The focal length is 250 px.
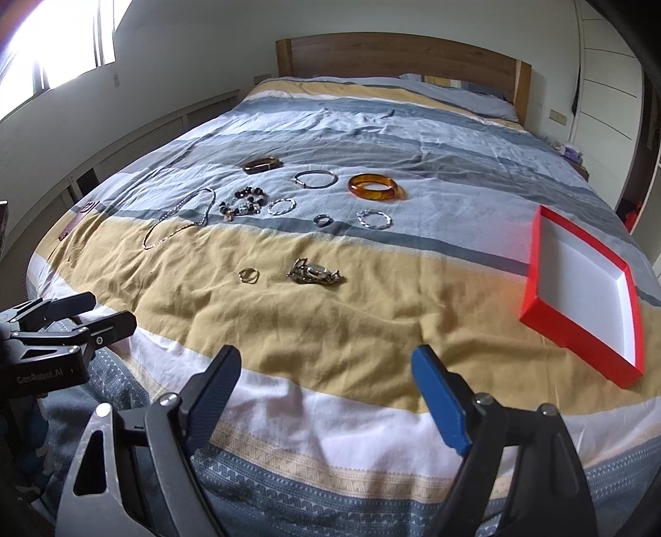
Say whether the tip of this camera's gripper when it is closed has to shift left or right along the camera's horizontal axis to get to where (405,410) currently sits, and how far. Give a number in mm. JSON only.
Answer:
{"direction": "right", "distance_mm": 56}

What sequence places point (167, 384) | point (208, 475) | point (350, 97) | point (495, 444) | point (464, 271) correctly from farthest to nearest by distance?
point (350, 97), point (464, 271), point (167, 384), point (208, 475), point (495, 444)

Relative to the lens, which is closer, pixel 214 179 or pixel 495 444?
pixel 495 444

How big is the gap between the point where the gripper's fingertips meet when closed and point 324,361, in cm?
6.1

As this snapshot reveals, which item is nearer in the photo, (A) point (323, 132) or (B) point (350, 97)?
(A) point (323, 132)

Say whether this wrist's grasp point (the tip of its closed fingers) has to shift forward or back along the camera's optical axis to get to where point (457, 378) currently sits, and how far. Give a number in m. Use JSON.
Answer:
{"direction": "back", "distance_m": 0.044}

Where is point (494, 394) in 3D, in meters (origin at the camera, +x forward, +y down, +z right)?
(0.154, 0.092, 0.133)

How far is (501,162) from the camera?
48.3cm

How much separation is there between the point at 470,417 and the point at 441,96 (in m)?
1.612

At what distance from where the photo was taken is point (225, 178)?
0.425 meters

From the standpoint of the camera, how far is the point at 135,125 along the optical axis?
97.2 centimetres

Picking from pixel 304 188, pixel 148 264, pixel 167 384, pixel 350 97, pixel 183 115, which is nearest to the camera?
pixel 167 384

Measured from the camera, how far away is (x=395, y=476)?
0.400 ft

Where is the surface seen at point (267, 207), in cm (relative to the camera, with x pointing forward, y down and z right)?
(33.9, -9.8, -8.3)

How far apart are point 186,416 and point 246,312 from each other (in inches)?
5.69

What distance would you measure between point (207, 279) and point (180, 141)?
805mm

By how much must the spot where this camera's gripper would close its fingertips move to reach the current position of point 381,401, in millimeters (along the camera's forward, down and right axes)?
(36, 53, 39)

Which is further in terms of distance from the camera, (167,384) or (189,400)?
(167,384)

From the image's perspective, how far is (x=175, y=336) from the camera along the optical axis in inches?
7.98

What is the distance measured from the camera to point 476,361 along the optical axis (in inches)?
6.97

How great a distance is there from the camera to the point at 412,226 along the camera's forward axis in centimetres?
29.6

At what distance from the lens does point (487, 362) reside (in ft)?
0.572

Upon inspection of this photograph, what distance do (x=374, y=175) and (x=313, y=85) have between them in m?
1.277

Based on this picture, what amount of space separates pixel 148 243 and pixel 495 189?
0.584 meters

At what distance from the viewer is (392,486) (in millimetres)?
118

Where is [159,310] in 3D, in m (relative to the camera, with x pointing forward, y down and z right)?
(0.224, 0.034, -0.177)

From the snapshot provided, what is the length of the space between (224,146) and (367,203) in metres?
0.477
